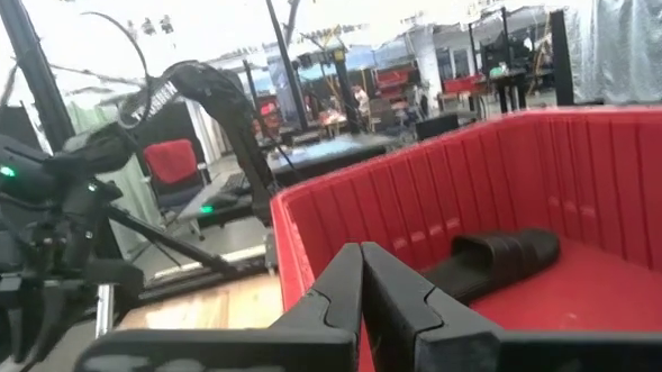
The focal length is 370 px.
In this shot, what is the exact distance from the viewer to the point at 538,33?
5.33 m

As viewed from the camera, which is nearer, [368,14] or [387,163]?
[387,163]

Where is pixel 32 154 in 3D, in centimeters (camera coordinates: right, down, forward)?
(-34.6, -3.6, 41.2)

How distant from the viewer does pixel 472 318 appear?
61 mm

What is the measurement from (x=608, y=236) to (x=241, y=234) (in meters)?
0.99

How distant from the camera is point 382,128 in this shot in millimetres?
5589

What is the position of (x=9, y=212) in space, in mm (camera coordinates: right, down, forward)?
(-345, 29, 380)

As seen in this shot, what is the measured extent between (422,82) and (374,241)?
5.44 meters

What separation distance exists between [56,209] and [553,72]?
5.85 meters

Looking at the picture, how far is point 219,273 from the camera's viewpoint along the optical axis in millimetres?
789

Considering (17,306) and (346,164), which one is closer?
(17,306)

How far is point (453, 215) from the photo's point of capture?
617 millimetres

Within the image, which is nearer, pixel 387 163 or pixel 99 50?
pixel 387 163

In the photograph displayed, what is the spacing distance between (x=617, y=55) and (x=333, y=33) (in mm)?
3557

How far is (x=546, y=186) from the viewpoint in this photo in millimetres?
604

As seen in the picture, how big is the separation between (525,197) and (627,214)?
16.4 centimetres

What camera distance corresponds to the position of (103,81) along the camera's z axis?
14.246 feet

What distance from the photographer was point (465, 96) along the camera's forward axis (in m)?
5.20

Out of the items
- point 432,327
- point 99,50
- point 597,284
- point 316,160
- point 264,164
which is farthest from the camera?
point 99,50

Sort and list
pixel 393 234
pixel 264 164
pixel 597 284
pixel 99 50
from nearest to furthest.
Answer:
pixel 597 284
pixel 393 234
pixel 264 164
pixel 99 50

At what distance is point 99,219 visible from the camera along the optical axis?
448 mm

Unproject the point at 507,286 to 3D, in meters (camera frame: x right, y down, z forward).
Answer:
(0.251, 0.142, 0.517)

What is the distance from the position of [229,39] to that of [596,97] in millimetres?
4832
